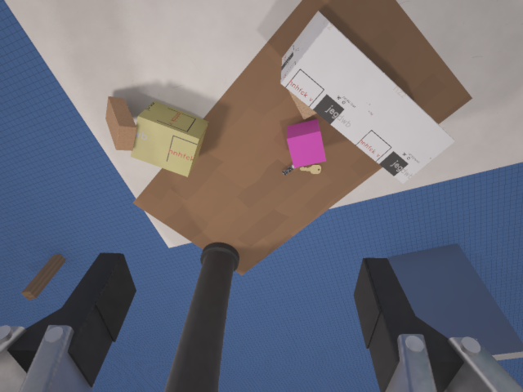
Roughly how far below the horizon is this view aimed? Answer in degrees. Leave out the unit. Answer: 57
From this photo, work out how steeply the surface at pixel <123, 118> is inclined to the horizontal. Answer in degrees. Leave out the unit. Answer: 90
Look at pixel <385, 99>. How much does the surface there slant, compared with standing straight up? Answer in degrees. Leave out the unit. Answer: 90
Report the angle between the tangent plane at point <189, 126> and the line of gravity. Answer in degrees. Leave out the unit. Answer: 0
